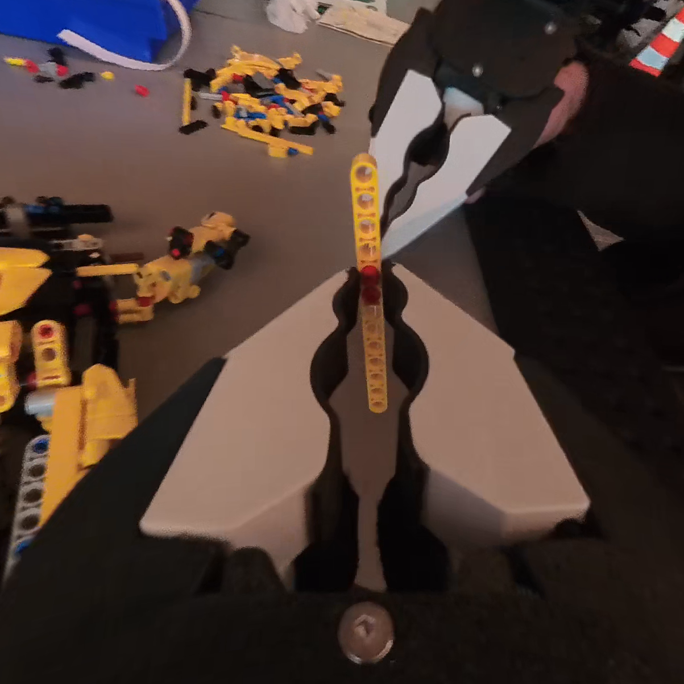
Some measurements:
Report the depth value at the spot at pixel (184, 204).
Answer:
12.6 inches
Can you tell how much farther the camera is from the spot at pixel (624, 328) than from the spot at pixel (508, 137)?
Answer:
2.1 inches
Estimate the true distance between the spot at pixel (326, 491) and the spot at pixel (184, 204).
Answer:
11.6 inches
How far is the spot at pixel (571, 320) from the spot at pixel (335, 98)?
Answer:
13.1 inches
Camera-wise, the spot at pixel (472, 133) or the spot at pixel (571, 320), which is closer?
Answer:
The spot at pixel (472, 133)
